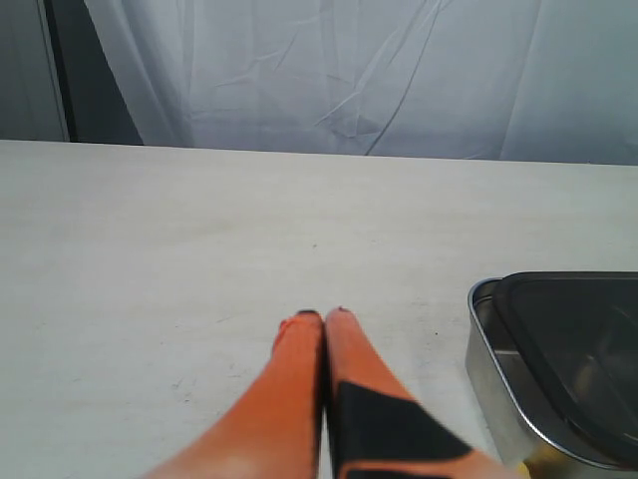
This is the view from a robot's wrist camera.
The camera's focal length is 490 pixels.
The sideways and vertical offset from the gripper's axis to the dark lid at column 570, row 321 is 0.182 meters to the right and 0.126 meters down.
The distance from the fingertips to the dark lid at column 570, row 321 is 0.305 meters.
